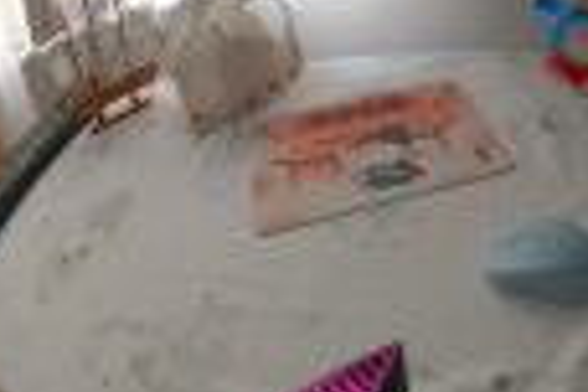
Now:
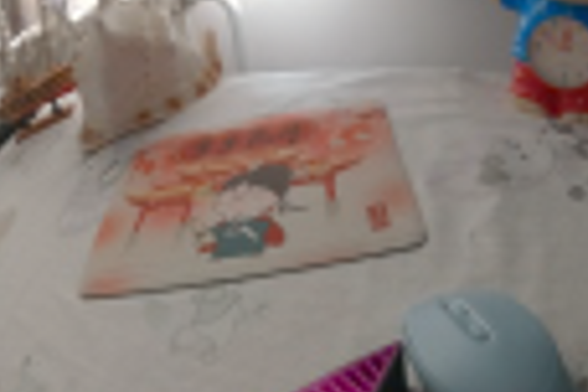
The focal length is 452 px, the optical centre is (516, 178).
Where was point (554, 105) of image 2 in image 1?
[577, 77]
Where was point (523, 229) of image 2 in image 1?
[573, 157]
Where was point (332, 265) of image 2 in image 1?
[463, 184]
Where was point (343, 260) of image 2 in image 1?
[468, 180]
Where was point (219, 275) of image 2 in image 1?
[382, 200]
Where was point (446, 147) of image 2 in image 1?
[510, 109]
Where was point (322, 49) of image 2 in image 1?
[366, 33]
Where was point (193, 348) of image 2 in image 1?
[382, 243]
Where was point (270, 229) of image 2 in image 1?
[410, 167]
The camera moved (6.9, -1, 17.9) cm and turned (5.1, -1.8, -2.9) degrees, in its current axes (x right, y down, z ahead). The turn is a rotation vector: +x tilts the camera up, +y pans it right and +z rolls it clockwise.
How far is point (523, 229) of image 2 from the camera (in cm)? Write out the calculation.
Match in image 1: (573, 157)
Lens distortion: small
Corrected for the turn = (573, 157) rotated by (-5.1, 1.8, 2.9) degrees = (587, 201)
Disparity in x = 587 - 523 = 64 px
Pixels from centre = 587 - 516 = 71 px
Depth = (focal length × move right - pixels from centre × move ahead) / disparity = (452 × 6.9 - 71 × 17.9) / 64 = (3118.8 - 1270.9) / 64 = 1847.9 / 64 = 28.9 cm
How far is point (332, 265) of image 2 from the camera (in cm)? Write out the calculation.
Match in image 1: (463, 184)
Lens distortion: too large to triangulate
Depth by eye ≈ 24.4 cm
